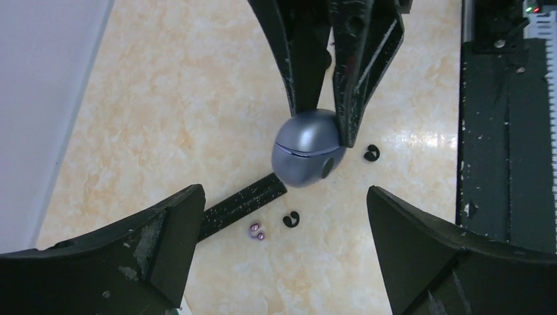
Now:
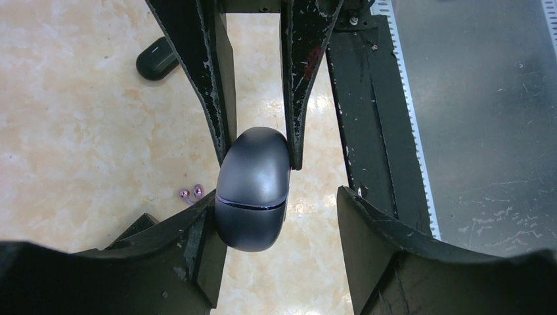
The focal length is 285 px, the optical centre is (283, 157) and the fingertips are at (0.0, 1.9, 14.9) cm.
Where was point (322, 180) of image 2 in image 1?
[428, 186]
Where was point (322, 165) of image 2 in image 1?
[431, 172]
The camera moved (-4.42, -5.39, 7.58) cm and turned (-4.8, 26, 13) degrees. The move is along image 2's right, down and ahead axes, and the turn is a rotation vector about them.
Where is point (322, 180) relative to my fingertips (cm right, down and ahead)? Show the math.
Match in image 1: (428, 186)
Lens distortion: small
Corrected for the turn = (428, 186) rotated by (4.8, -26, -13) degrees = (288, 144)
Parallax in y = 144 − 180 = -36 px
Pixels from centre = 144 − 157 = -13 px
Depth = (focal length × move down − pixels from centre × move ahead) / parallax = (285 × (-5.39) − (-13) × 7.58) / (-36) = (-1536.15 − (-98.54)) / (-36) = -1437.61 / (-36) = 39.9 cm
Right of the camera = (x − centre x) × depth / focal length = (322 − 283) × 39.9 / 285 = 5.5 cm
Down from the camera = (y − centre y) × depth / focal length = (180 − 157) × 39.9 / 285 = 3.2 cm
Offset = (right, down, depth) − fingertips = (5.5, 3.2, 39.9) − (0.0, 1.9, 14.9) = (5.5, 1.3, 25.0) cm
Would the fingertips close on that exact spot? no
